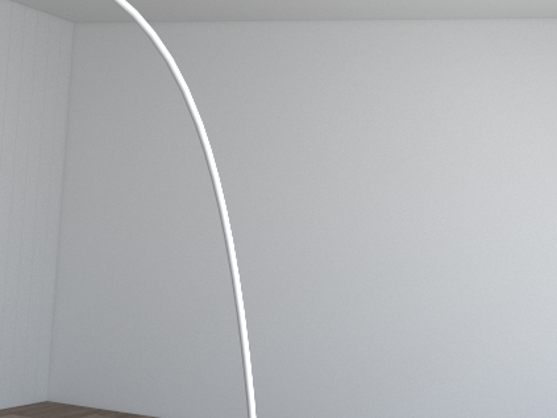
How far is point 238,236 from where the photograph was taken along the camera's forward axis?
8.13 metres

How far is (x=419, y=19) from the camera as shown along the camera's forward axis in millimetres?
7682

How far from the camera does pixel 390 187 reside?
25.3ft

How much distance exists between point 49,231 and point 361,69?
2.62 metres

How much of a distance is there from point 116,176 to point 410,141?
7.35 ft

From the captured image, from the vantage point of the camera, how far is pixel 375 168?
776 cm

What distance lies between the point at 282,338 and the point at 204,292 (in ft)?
2.22

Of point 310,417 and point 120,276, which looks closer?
point 310,417

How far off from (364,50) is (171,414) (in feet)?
9.48

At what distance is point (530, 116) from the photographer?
7.38 metres

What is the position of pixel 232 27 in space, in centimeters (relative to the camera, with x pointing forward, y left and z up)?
(822, 33, 128)

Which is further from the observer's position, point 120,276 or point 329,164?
point 120,276

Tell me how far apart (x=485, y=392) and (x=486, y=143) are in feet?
5.21

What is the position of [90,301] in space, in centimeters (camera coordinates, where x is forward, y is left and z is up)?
(859, 139, -68)

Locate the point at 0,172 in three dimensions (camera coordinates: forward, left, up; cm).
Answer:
(803, 192, 25)

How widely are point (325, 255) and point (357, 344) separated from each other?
640mm

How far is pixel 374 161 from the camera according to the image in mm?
7769

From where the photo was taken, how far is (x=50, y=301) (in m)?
8.67

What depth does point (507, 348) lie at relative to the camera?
24.2 ft

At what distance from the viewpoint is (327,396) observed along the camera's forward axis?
7.82 m

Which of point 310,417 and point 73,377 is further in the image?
point 73,377
